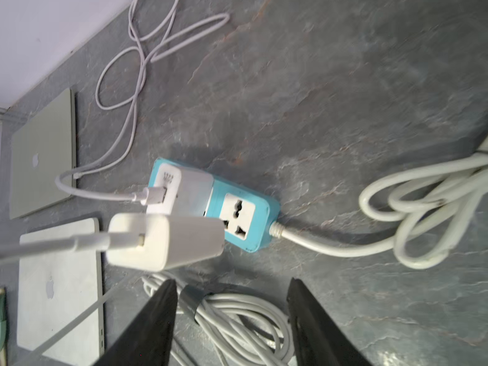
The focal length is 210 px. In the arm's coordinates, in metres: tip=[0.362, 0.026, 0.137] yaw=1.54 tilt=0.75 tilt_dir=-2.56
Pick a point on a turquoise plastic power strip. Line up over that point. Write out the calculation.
Turquoise plastic power strip: pixel (258, 238)
Spot straight below the gripper: (291, 247)
Gap right in the image ≈ -0.022 m
Gap up in the image ≈ 0.009 m
Image right, in the arm's axes = (cos(yaw), sin(yaw)) = (cos(1.54), sin(1.54)) = (0.031, 1.000)
Image up, in the arm's axes = (-sin(yaw), cos(yaw)) = (-1.000, 0.031)
Move = gap right × image right + gap up × image up = -0.022 × (0.031, 1.000) + 0.009 × (-1.000, 0.031) = (-0.010, -0.022) m
New position = tip + move = (0.362, 0.026) + (-0.010, -0.022) = (0.352, 0.004) m
Distance to move = √((-0.010)² + (-0.022)²) = 0.024 m
Lined up before the move (within 0.02 m)? 0.024 ≥ 0.02, so no
